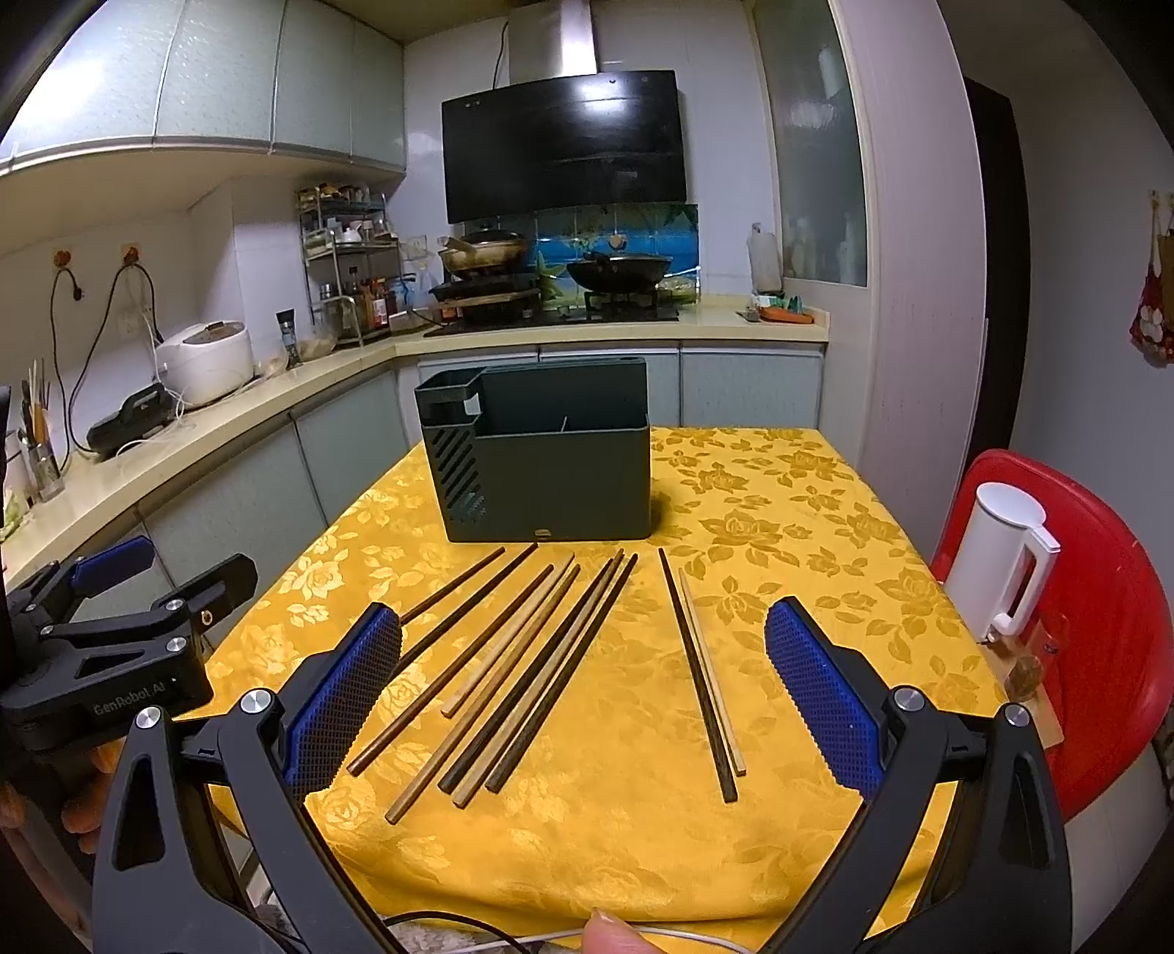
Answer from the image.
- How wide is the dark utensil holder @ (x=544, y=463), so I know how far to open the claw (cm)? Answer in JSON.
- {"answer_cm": 20.1}
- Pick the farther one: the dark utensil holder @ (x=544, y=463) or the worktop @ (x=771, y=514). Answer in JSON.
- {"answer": "worktop"}
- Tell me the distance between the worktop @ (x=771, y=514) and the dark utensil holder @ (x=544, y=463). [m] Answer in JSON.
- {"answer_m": 0.252}
